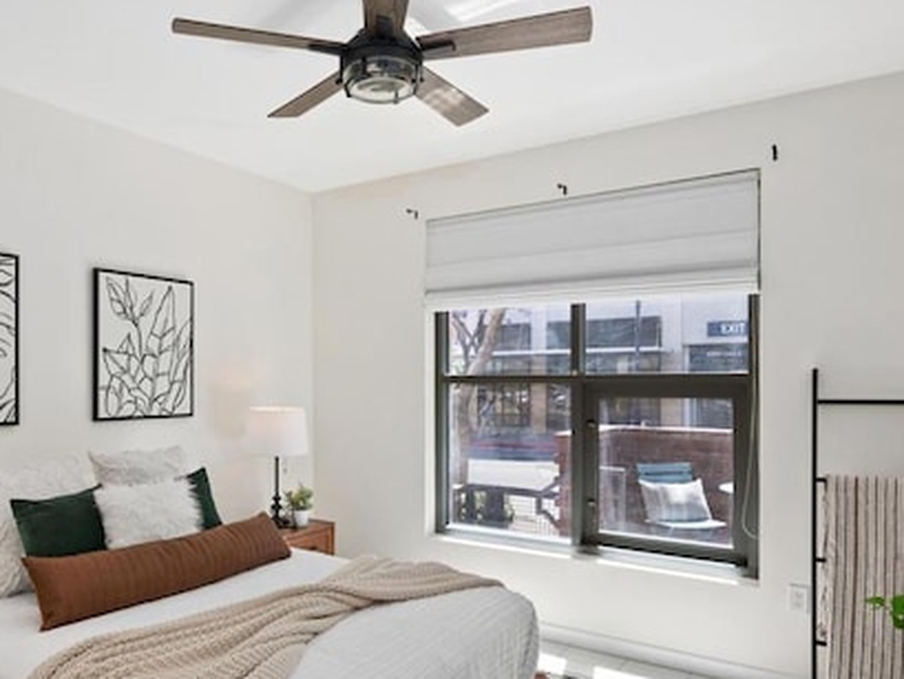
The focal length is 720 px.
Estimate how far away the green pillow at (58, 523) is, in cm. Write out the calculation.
Edges: (16, 530), (102, 517)
Actual size: about 32.2 cm
Size in the image = sqrt((102 - 16)^2 + (530 - 517)^2) = 87 px
Depth = focal length * actual size / size in the image = 720 * 32.2 / 87 = 266.5 cm
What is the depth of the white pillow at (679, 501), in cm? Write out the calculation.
Edges: (642, 501), (707, 502)
Actual size: about 32.9 cm
Size in the image = sqrt((707 - 642)^2 + (502 - 501)^2) = 65 px
Depth = focal length * actual size / size in the image = 720 * 32.9 / 65 = 364.4 cm
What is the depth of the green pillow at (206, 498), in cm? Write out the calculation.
Edges: (195, 469), (214, 527)
Actual size: about 27.5 cm
Size in the image = sqrt((214 - 195)^2 + (527 - 469)^2) = 61 px
Depth = focal length * actual size / size in the image = 720 * 27.5 / 61 = 324.6 cm
